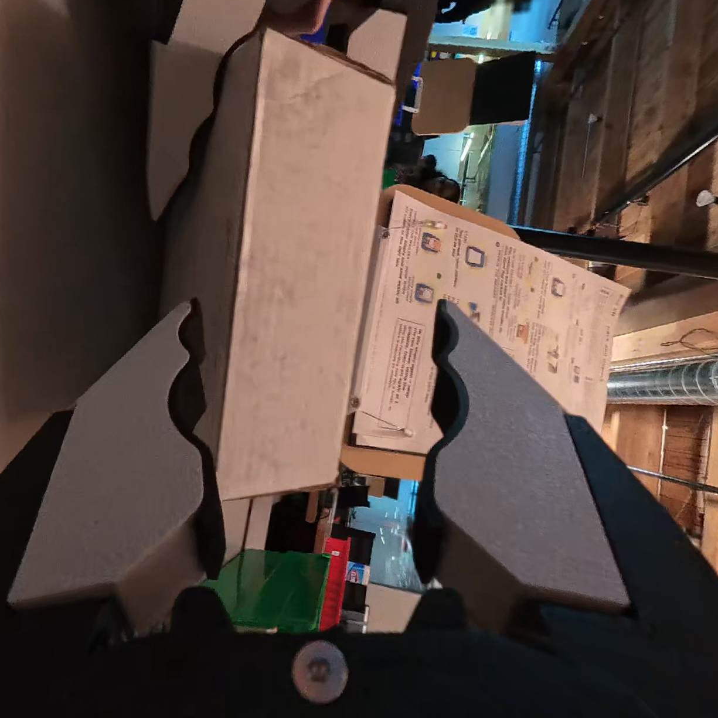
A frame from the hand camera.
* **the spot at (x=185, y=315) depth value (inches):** 4.5
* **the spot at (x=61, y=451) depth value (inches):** 3.0
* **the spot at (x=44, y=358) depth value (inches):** 6.1
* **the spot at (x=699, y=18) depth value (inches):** 187.2
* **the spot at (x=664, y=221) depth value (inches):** 184.1
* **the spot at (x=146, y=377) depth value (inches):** 3.7
